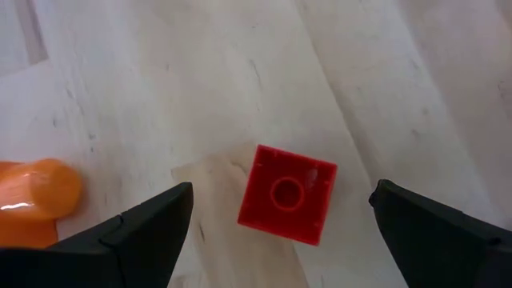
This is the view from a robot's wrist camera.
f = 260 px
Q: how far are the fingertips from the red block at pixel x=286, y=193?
approx 0.3 in
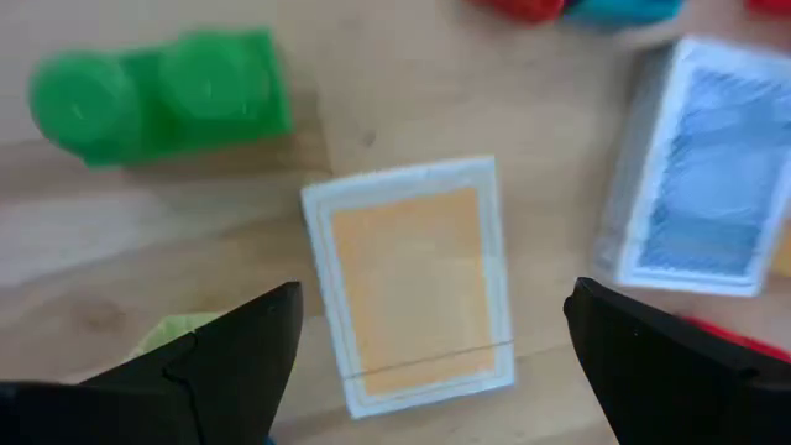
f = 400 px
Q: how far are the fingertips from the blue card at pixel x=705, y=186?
approx 4.6 in
